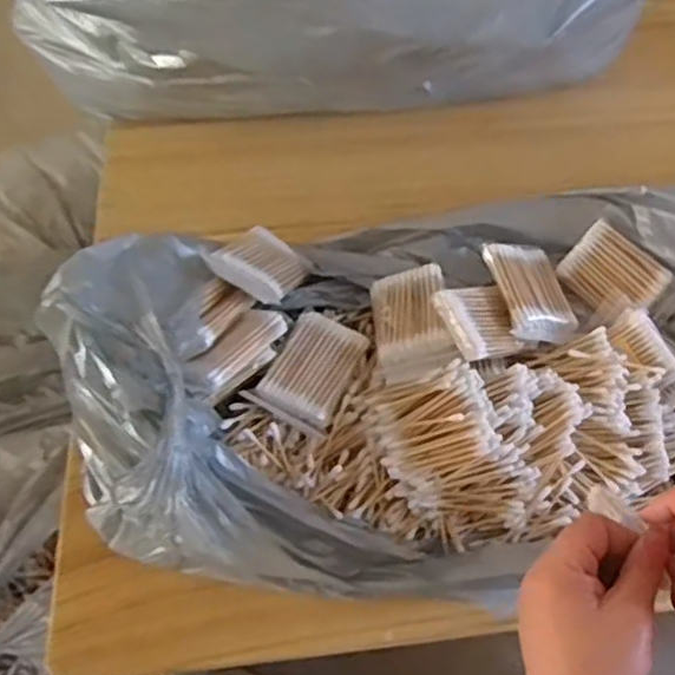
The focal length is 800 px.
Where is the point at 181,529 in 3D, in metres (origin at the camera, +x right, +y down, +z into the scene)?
(-0.087, 0.114, 0.482)

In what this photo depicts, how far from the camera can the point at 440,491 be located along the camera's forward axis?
1.742 feet

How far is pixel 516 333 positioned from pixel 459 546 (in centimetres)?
15.5

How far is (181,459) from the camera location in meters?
0.485

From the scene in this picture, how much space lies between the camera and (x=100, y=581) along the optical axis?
57.1 cm

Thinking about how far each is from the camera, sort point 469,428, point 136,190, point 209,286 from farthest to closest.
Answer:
point 136,190 → point 209,286 → point 469,428

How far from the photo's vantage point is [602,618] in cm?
35.6

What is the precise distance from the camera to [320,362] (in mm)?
598

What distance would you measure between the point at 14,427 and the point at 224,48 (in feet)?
1.988

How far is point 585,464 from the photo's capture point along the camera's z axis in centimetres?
52.6

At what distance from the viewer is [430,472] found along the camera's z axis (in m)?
0.531

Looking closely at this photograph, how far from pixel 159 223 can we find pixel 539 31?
1.189ft

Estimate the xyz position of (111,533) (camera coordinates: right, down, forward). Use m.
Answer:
(-0.140, 0.129, 0.541)

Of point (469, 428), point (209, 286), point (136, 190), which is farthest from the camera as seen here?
point (136, 190)

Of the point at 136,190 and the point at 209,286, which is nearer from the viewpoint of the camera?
the point at 209,286

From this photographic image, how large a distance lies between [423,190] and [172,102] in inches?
8.82

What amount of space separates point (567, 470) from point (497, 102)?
1.271ft

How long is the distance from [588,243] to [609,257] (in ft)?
0.064

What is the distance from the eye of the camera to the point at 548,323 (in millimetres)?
562

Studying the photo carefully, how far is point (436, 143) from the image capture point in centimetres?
74.4

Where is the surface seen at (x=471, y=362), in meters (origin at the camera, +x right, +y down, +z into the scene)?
(0.096, 0.019, 0.549)
